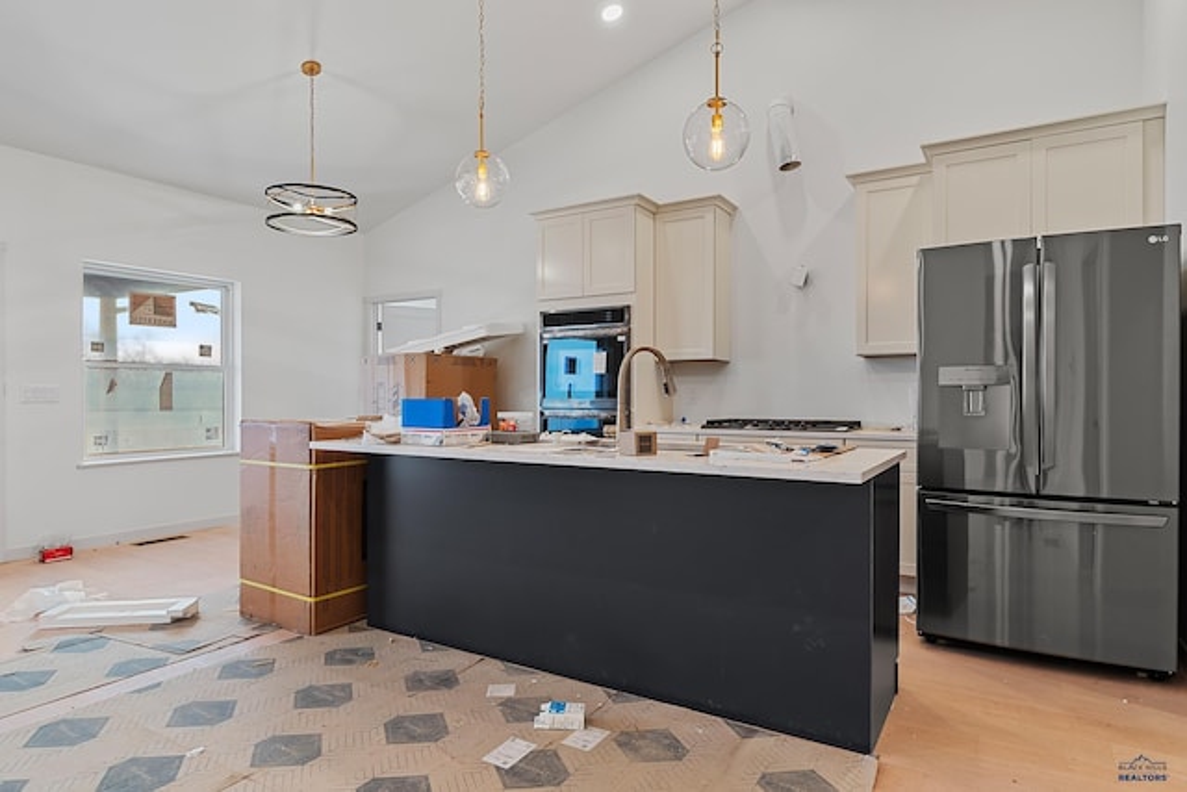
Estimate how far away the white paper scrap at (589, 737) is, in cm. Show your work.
Edges: (562, 744), (610, 732)
True size ~ 16.1 cm
Apparent size = sqrt((610 - 562)**2 + (744 - 732)**2) = 49 px
Focal length ~ 700 px
Distance = focal length * true size / apparent size = 700 * 16.1 / 49 = 230.0 cm
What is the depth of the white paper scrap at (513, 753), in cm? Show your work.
Edges: (482, 759), (537, 747)
True size ~ 17.5 cm
Apparent size = sqrt((537 - 482)**2 + (759 - 747)**2) = 56 px
Distance = focal length * true size / apparent size = 700 * 17.5 / 56 = 218.8 cm
